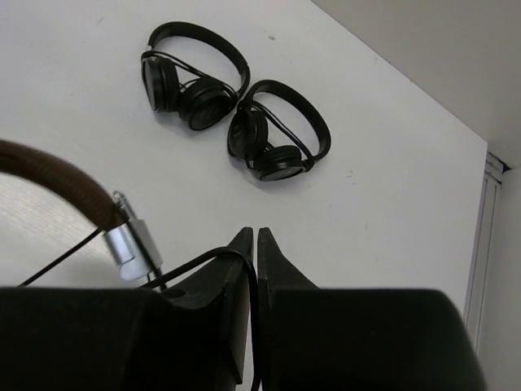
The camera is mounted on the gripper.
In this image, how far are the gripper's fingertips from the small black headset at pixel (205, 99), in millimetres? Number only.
284
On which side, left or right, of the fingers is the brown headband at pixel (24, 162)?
left
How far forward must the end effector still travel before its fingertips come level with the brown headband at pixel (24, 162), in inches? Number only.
0.6
